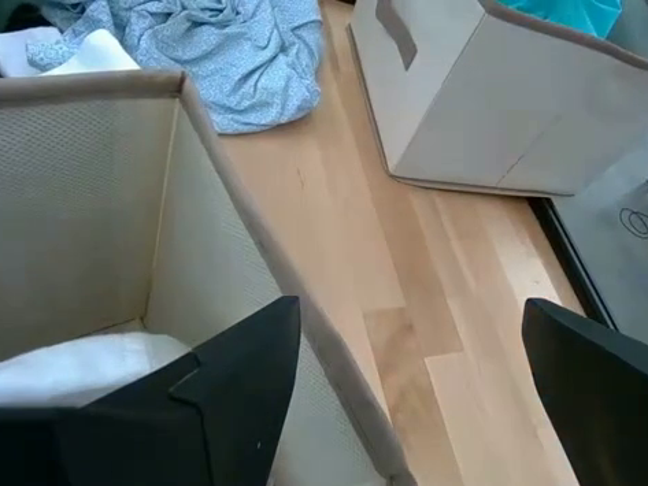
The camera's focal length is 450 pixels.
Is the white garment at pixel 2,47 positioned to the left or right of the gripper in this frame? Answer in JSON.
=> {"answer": "left"}
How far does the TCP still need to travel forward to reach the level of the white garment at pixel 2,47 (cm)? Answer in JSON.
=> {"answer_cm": 24.0}
